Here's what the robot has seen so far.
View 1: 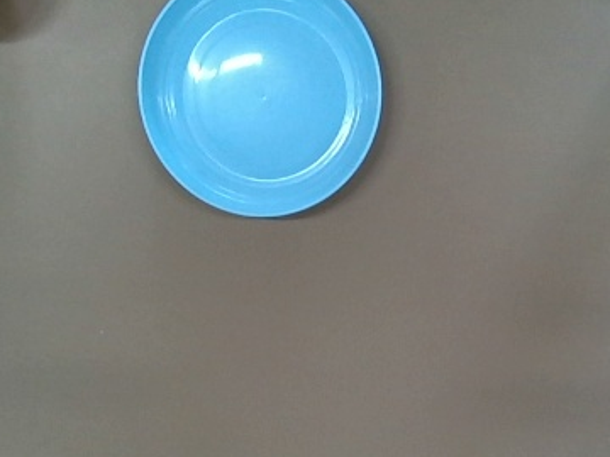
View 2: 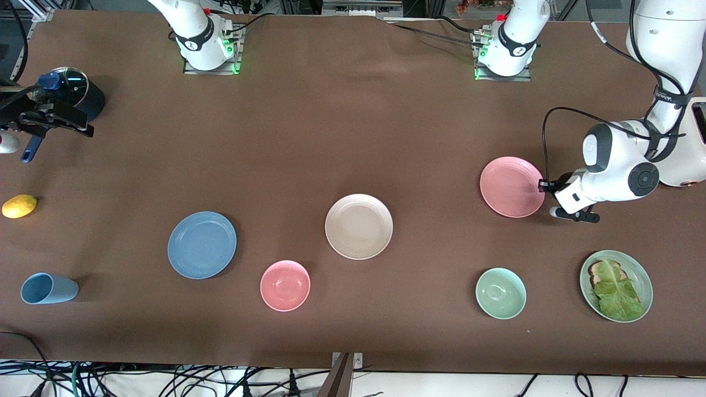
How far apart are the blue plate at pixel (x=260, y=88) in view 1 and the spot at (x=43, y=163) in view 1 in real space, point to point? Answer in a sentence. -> The blue plate at pixel (x=260, y=88) in view 1 and the spot at (x=43, y=163) in view 1 sit about 20.6 centimeters from each other.
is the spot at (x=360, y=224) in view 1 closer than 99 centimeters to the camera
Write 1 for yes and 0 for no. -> 1
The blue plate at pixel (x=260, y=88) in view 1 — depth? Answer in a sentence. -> The camera is separated from the blue plate at pixel (x=260, y=88) in view 1 by 56.8 centimeters.
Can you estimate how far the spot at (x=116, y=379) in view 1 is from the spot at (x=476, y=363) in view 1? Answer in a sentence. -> A straight line from the spot at (x=476, y=363) in view 1 to the spot at (x=116, y=379) in view 1 would be 33.7 centimeters long.
